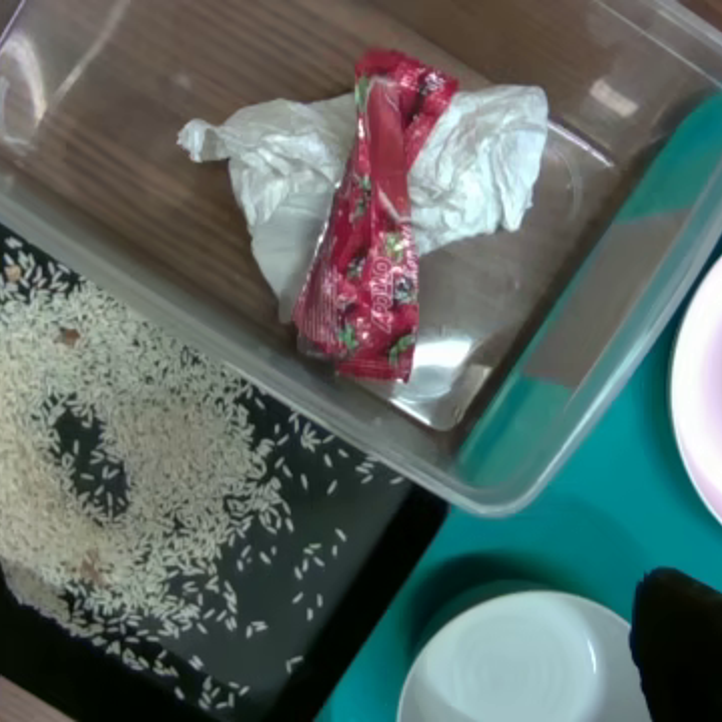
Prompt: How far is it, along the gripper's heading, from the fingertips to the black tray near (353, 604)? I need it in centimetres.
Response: 16.6 cm

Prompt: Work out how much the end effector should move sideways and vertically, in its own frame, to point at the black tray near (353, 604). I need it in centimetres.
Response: 1.4 cm to the right and 17.7 cm down

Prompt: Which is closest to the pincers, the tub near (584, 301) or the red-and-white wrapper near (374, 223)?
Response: The red-and-white wrapper

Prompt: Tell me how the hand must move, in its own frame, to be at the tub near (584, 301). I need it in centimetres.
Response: 11.1 cm to the right, 2.7 cm down and 19.2 cm forward

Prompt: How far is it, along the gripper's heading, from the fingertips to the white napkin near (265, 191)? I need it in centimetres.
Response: 20.2 cm

